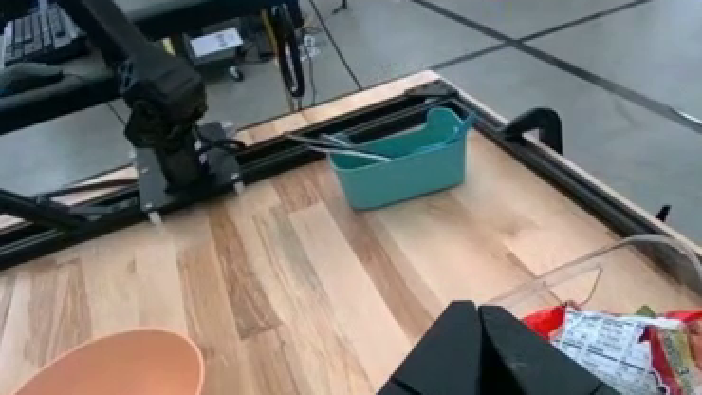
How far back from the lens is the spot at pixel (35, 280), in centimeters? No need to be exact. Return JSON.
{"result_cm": 73}
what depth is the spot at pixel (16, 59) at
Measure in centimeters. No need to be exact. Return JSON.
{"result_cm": 124}
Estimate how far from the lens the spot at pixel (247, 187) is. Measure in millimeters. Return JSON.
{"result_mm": 814}
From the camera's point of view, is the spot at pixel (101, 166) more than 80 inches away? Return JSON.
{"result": true}
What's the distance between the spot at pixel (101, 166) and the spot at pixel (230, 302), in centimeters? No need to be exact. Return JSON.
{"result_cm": 259}
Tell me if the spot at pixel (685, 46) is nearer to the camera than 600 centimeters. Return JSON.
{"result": true}
